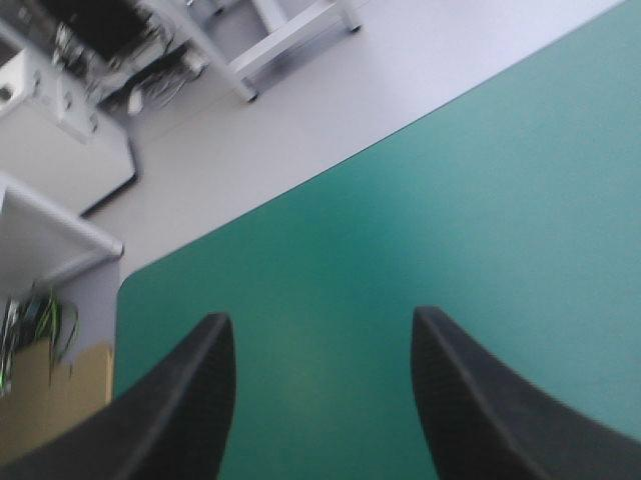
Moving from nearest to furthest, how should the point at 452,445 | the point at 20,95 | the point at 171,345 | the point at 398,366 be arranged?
the point at 452,445 → the point at 398,366 → the point at 171,345 → the point at 20,95

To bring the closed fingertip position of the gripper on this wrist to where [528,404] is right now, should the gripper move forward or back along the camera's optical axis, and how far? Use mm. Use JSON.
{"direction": "back", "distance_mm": 45}

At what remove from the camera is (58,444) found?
0.226 feet

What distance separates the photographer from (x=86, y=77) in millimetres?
1753

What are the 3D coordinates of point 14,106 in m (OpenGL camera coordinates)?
(-0.827, 0.299, -1.373)

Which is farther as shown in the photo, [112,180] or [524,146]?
[112,180]

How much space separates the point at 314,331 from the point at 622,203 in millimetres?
278

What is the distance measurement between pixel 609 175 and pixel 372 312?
22.4 centimetres

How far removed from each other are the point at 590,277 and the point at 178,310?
42.8 centimetres

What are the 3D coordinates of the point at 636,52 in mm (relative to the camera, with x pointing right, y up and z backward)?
(278, 142, -435)

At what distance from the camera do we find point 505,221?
424mm

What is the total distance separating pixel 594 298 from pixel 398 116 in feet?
2.729

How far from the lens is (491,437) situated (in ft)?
0.228

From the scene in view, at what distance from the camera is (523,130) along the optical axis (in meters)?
0.457

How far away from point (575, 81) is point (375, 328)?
0.288 meters

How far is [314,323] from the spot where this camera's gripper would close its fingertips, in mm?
363

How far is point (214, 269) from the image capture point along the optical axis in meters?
0.587

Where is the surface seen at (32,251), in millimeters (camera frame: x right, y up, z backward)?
(-768, -98, -1354)

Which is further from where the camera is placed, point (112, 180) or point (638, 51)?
point (112, 180)

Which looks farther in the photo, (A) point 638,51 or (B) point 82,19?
(B) point 82,19

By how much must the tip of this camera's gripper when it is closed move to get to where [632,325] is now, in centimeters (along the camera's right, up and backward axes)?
(21.3, -4.4, -22.0)

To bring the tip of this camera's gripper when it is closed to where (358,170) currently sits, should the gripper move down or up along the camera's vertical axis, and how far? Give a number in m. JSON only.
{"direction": "up", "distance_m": 0.081}

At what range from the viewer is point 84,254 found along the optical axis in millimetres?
1429

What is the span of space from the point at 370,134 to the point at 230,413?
3.555 ft

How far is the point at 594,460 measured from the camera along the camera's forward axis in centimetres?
5.9

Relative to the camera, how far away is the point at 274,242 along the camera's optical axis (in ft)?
1.828

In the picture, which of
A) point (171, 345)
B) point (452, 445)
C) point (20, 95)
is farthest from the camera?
point (20, 95)
